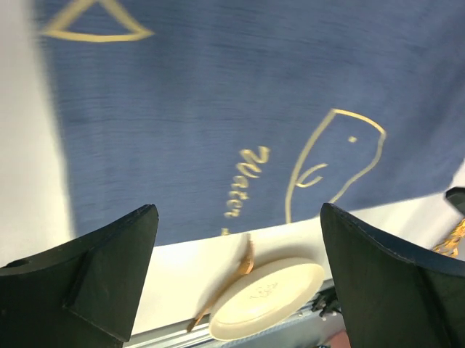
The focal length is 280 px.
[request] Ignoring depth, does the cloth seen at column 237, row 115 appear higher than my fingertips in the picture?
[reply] Yes.
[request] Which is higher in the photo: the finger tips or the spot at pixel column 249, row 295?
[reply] The finger tips.
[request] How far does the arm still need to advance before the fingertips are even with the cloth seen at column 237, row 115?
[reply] Approx. 0.096 m.
